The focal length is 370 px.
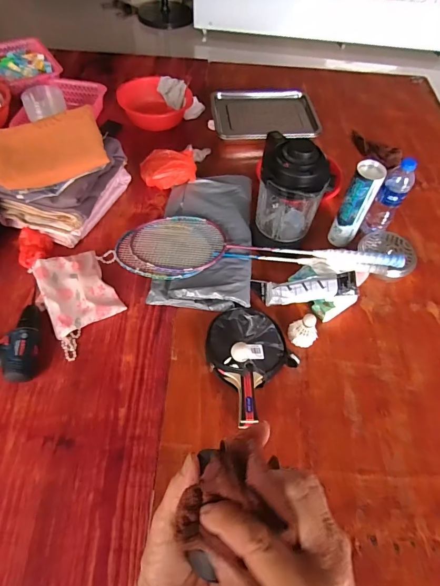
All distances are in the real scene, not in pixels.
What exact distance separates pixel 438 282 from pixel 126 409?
80.5cm

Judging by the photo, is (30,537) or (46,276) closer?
(30,537)

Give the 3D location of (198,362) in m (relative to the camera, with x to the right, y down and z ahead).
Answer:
(-0.046, 0.151, 0.799)

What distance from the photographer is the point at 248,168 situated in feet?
3.718

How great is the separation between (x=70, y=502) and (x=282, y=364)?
18.67 inches

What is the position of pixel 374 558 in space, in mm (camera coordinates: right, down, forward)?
(256, 441, 609)

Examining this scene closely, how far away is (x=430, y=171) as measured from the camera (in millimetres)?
1151

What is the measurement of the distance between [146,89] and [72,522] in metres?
1.237

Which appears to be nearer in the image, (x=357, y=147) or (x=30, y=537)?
(x=30, y=537)

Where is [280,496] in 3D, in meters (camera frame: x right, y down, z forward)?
(0.036, 0.121, 0.217)

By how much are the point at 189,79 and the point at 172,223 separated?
2.688 feet

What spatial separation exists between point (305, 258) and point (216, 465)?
27.50 inches

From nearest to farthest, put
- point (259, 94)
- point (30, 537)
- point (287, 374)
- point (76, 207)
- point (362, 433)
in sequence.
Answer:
point (30, 537) → point (362, 433) → point (287, 374) → point (76, 207) → point (259, 94)

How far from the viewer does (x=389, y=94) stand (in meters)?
1.372

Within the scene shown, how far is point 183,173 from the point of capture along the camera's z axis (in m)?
1.040

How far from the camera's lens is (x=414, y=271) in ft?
3.085

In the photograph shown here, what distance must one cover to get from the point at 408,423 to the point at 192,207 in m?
0.726

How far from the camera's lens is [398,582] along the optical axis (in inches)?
23.23

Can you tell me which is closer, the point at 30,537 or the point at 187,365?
the point at 30,537

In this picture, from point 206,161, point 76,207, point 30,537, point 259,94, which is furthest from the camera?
point 259,94

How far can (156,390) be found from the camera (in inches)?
29.92

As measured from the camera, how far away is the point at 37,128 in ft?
2.914

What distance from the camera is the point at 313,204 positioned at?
85.9cm
